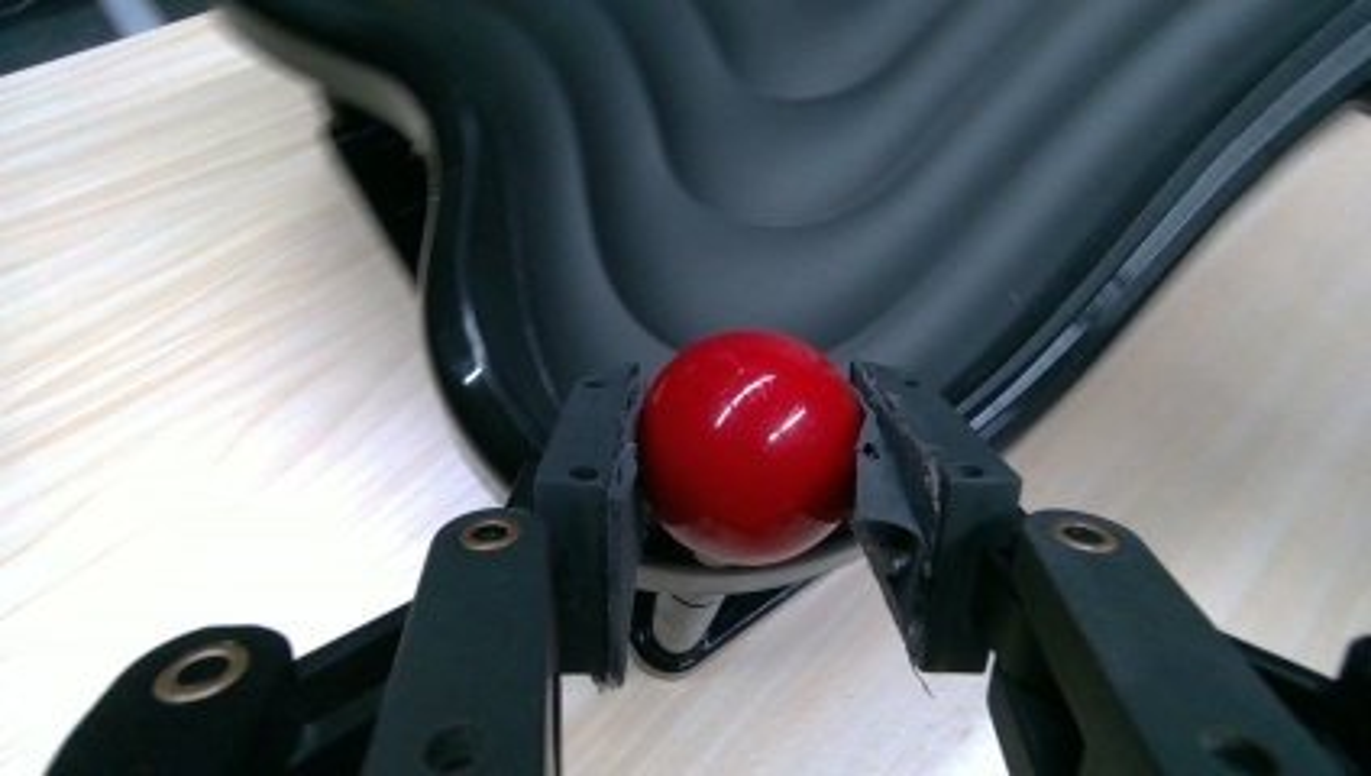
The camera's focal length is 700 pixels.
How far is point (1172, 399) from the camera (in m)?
0.28
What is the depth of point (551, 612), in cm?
6.2
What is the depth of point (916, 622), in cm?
8.1
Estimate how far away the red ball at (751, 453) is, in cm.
9.7
